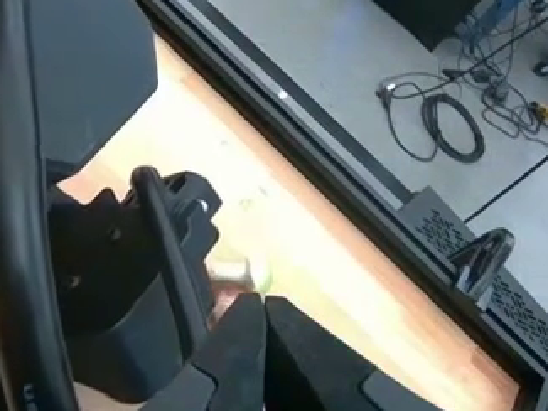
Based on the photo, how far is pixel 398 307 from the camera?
1.217 feet

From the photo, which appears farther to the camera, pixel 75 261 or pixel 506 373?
pixel 506 373

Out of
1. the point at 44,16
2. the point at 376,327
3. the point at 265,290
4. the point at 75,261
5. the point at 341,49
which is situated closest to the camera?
the point at 44,16

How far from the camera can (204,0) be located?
1.824 metres

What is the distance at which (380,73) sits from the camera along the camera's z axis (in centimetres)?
208.0

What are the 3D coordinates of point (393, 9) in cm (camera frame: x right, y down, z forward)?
(48.1, -80.3, 232.7)

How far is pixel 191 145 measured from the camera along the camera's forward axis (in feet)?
1.175

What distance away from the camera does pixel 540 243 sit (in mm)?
1990

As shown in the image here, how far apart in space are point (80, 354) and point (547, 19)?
312.7 centimetres

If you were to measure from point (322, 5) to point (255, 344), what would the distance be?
2217mm

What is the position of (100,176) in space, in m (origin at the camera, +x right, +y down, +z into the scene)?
(-0.103, -0.017, 0.314)

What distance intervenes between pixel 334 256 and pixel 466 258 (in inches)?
3.90

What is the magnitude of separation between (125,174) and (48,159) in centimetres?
21.6

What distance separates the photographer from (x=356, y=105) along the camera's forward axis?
75.21 inches

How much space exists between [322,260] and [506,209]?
71.65 inches

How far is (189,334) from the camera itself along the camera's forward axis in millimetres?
144

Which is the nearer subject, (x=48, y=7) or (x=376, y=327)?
(x=48, y=7)

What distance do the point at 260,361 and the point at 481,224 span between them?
194.1cm

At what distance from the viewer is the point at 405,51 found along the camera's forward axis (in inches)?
88.38

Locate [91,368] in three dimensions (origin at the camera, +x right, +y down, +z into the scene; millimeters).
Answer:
(-52, 47, 150)

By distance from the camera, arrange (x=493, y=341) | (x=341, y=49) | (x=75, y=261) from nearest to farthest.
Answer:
(x=75, y=261) < (x=493, y=341) < (x=341, y=49)

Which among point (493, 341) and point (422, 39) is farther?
point (422, 39)

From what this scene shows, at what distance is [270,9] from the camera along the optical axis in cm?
197.6
